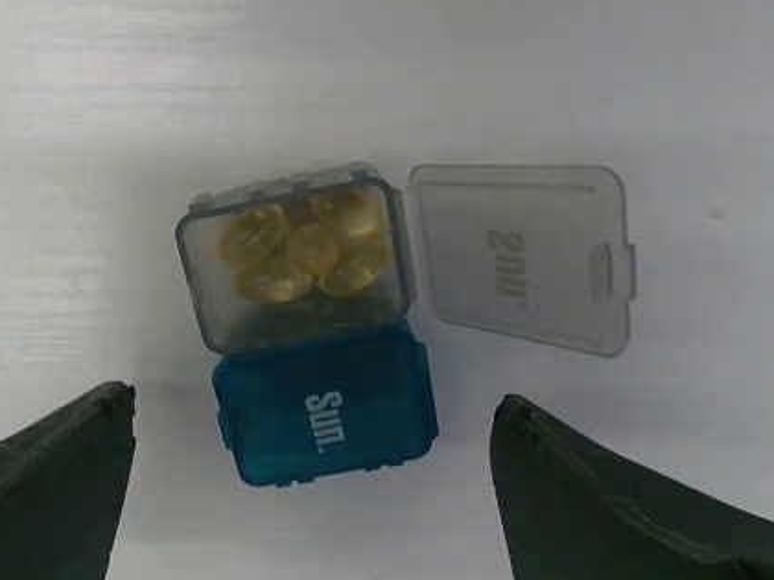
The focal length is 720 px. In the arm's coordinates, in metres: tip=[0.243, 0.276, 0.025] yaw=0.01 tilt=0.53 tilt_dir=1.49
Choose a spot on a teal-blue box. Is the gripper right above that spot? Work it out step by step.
Teal-blue box: pixel (323, 406)
Where the gripper would land: (308, 404)
Gap right in the image ≈ 0.003 m
Gap up in the image ≈ 0.005 m
Image right, in the arm's axes = (cos(yaw), sin(yaw)) = (cos(0.01), sin(0.01)) = (1.000, 0.010)
Image up, in the arm's axes = (-sin(yaw), cos(yaw)) = (-0.010, 1.000)
Move = gap right * image right + gap up * image up = 0.003 * (1.000, 0.010) + 0.005 * (-0.010, 1.000) = (0.003, 0.005) m
Target = tip + move = (0.243, 0.276) + (0.003, 0.005) = (0.246, 0.281) m
Length of the move = sqrt(0.003^2 + 0.005^2) = 0.006 m
Lined up (within 0.02 m)? 0.006 < 0.02, so yes
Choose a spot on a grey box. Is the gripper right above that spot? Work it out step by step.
Grey box: pixel (201, 273)
Where the gripper would land: (308, 404)
Gap right in the image ≈ -0.020 m
Gap up in the image ≈ 0.029 m
Image right, in the arm's axes = (cos(yaw), sin(yaw)) = (cos(0.01), sin(0.01)) = (1.000, 0.010)
Image up, in the arm's axes = (-sin(yaw), cos(yaw)) = (-0.010, 1.000)
Move = gap right * image right + gap up * image up = -0.020 * (1.000, 0.010) + 0.029 * (-0.010, 1.000) = (-0.020, 0.029) m
Target = tip + move = (0.243, 0.276) + (-0.020, 0.029) = (0.223, 0.305) m
Length of the move = sqrt((-0.020)^2 + 0.029^2) = 0.035 m
Lined up (within 0.02 m)? 0.035 >= 0.02, so no
